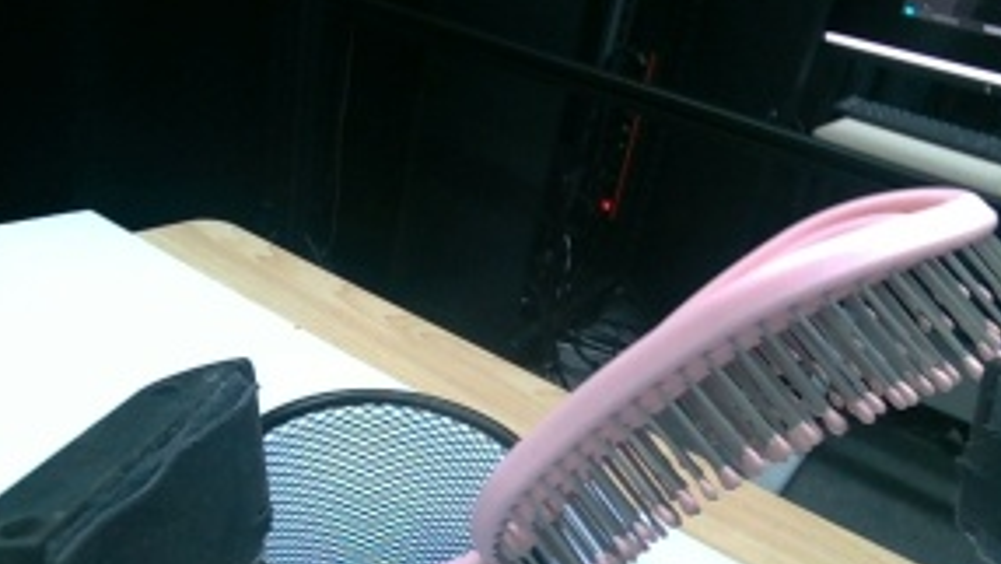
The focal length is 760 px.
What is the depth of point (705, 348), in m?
0.115
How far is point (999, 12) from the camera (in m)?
1.266
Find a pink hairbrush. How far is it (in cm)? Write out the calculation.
Pixel: (754, 387)
Opposite edges: (469, 551), (998, 243)
Apparent size = √((998 − 469)² + (551 − 243)²) = 612 px
Real size ≈ 10.7 cm
Depth = focal length × real size ÷ apparent size = 760 × 10.7 ÷ 612 = 13.3 cm
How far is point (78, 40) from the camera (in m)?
1.091
